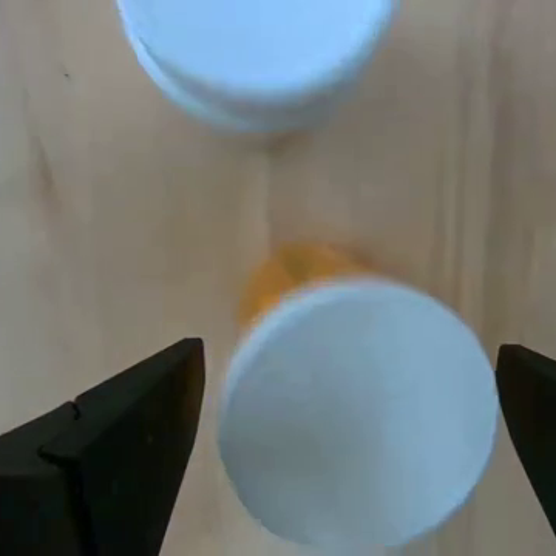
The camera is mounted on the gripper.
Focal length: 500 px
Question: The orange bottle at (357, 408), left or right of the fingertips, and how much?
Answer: Left 3 mm

